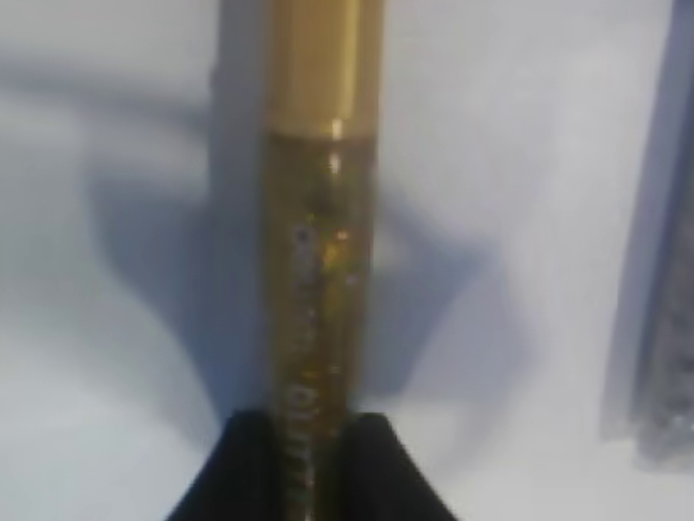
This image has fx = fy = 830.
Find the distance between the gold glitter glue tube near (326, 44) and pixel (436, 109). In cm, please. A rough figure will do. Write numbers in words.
two centimetres
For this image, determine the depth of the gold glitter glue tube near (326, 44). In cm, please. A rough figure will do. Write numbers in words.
ten centimetres
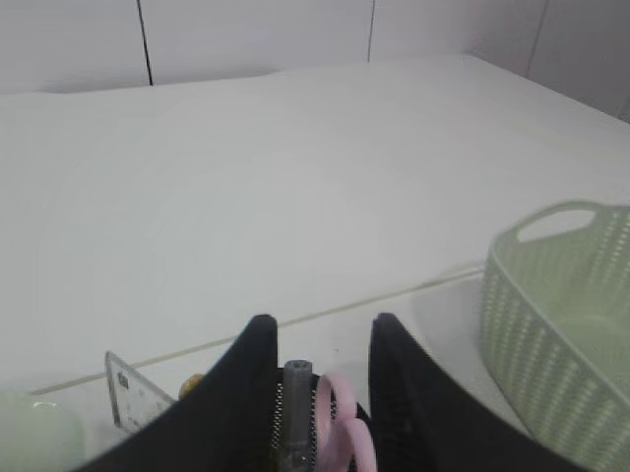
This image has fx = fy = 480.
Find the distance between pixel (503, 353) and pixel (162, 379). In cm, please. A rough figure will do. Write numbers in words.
twenty-two centimetres
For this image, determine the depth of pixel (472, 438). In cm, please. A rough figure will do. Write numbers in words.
seven centimetres
